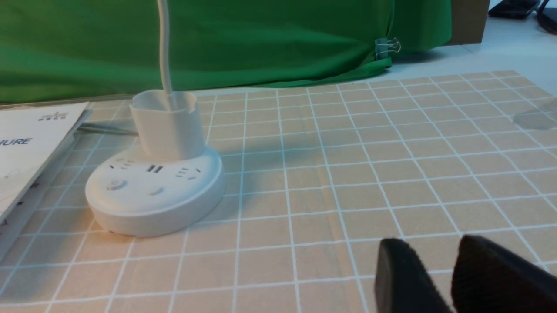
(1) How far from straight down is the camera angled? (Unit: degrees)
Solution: 56
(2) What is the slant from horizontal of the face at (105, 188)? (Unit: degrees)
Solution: 13
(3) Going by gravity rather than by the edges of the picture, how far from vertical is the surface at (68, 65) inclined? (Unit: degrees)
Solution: 31
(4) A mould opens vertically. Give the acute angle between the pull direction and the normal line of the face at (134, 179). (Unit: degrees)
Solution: 0
